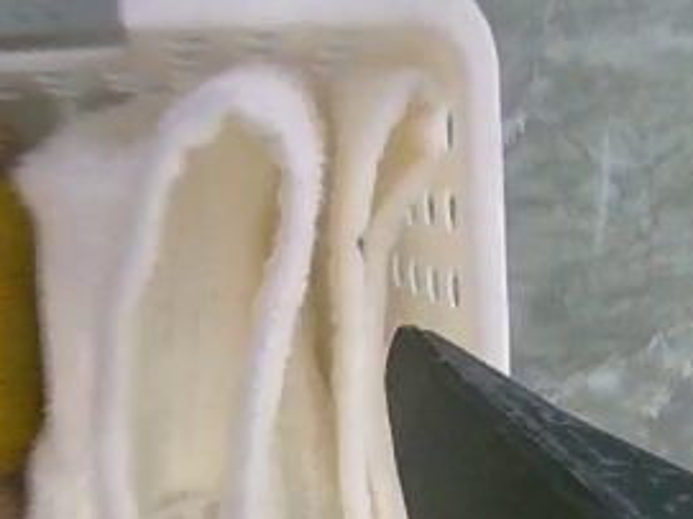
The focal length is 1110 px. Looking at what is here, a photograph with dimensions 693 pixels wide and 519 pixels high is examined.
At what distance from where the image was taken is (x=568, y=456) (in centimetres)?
10.2

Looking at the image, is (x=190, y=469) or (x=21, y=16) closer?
(x=21, y=16)

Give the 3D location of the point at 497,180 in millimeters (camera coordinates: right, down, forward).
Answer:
(25, -14, 200)

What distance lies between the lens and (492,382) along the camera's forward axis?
0.401ft

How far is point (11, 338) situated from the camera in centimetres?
21.6

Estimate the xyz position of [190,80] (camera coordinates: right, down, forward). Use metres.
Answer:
(-0.032, -0.036, 0.219)

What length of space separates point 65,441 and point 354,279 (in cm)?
6.4

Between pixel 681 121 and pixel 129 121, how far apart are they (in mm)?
145

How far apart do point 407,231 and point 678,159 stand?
102mm

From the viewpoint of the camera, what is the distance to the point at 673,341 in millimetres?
292

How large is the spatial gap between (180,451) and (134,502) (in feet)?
0.054

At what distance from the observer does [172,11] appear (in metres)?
0.190

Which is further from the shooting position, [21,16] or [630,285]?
[630,285]

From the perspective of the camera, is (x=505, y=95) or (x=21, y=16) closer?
(x=21, y=16)

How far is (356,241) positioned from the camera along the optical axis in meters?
0.216

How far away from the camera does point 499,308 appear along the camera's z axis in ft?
0.667

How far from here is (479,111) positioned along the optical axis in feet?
0.651

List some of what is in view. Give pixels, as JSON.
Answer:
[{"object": "cream-white towel", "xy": [231, 435]}]
